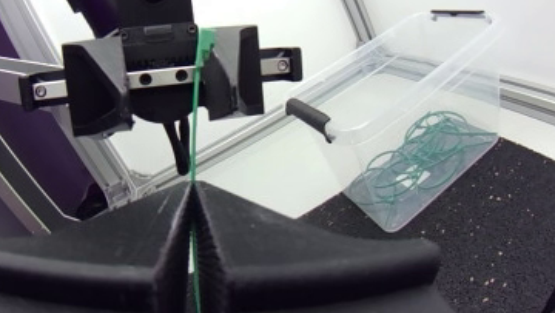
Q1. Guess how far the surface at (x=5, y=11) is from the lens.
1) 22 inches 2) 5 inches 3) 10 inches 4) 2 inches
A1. 1) 22 inches

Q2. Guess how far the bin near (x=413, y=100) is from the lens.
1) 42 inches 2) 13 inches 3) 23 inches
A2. 2) 13 inches

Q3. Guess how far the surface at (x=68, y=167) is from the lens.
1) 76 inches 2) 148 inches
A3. 1) 76 inches

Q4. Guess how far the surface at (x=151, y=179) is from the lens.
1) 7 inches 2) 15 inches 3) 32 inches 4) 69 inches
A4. 3) 32 inches

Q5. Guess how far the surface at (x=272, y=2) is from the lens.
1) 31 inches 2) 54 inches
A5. 1) 31 inches

